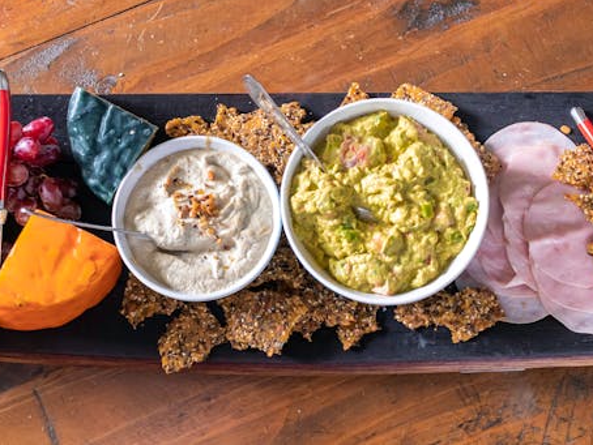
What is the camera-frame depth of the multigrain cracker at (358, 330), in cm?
58.9
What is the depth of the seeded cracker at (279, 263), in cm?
59.1
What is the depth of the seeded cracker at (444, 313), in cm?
58.7
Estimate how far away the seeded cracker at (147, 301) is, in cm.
59.1
